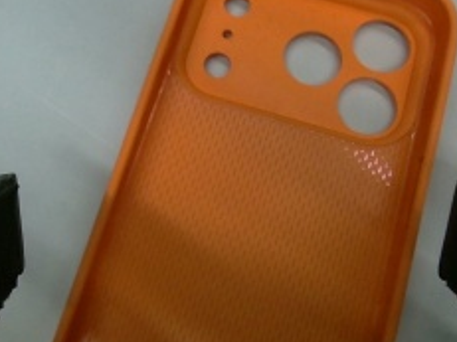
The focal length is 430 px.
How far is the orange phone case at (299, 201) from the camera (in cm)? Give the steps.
True size ≈ 8.1 cm
Edges: (119, 158), (417, 230)
Size in pixels = sqrt((417 - 119)^2 + (230 - 158)^2) = 307 px
Distance = focal length * true size / size in pixels = 430 * 8.1 / 307 = 11.3 cm
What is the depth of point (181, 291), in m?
0.113
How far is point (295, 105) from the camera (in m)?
0.122
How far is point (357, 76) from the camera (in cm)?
12.3
